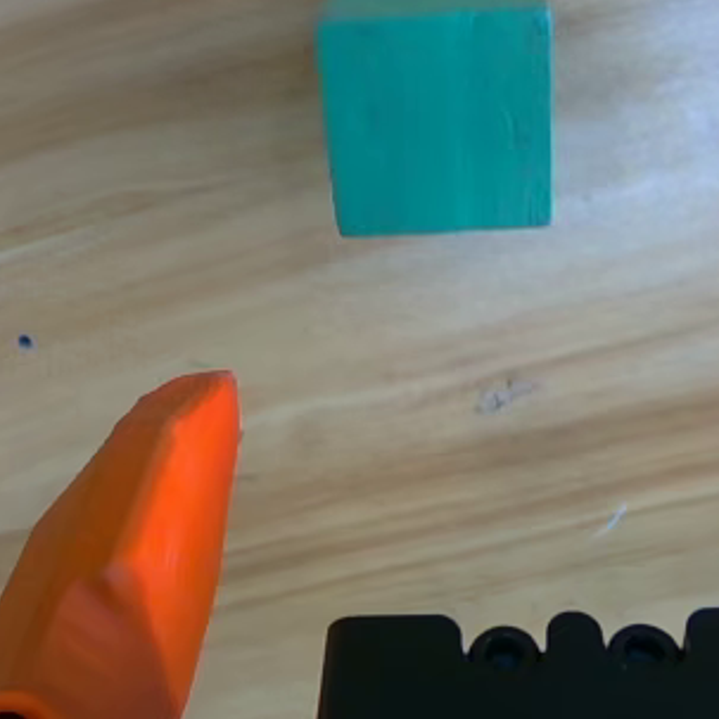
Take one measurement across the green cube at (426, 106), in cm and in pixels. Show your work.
Actual size: about 4.0 cm
Edge pixels: (323, 114), (552, 97)
Apparent size = sqrt((552 - 323)^2 + (114 - 97)^2) = 230 px
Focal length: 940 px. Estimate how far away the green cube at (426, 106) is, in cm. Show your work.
Depth = focal length * actual size / apparent size = 940 * 4.0 / 230 = 16.3 cm
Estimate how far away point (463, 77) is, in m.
0.162
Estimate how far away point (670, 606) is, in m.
0.280
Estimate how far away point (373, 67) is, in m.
0.161
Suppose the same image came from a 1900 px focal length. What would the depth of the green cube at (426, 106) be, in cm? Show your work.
Depth = focal length * actual size / apparent size = 1900 * 4.0 / 230 = 33.0 cm
